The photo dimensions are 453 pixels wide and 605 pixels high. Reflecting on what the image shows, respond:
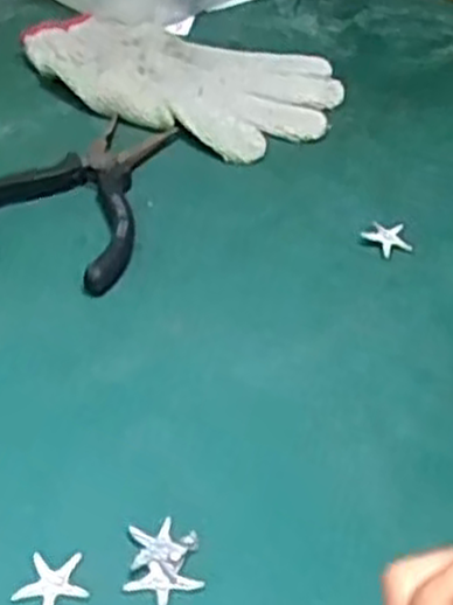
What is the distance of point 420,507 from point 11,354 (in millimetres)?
176

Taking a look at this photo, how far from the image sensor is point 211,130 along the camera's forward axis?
531 mm

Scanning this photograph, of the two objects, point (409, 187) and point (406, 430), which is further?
point (409, 187)

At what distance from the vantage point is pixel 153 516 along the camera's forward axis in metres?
0.338

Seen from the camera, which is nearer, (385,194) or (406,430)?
(406,430)

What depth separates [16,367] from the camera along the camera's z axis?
389 mm

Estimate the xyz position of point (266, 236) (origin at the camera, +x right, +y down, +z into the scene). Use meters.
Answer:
(0.021, -0.034, 0.480)

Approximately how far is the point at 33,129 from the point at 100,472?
273mm

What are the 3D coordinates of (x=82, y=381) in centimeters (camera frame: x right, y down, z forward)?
(-5.9, 3.2, 38.2)

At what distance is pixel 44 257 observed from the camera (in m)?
0.445

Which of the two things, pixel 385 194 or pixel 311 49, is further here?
pixel 311 49

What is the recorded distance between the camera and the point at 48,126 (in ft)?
1.819

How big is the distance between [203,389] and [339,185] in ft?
0.586

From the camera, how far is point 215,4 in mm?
712

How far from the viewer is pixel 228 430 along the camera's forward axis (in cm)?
37.2

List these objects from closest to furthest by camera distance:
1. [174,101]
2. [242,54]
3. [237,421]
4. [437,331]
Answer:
[237,421], [437,331], [174,101], [242,54]

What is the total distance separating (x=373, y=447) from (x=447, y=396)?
1.80 inches

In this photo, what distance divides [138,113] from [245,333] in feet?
0.620

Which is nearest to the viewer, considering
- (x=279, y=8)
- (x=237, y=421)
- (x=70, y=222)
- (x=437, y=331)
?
(x=237, y=421)

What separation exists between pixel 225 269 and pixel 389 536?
0.531 feet

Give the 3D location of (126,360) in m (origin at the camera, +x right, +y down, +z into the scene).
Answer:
(-0.042, 0.024, 0.394)

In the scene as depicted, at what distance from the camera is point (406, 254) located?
0.464 metres

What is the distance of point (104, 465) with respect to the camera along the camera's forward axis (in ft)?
1.148
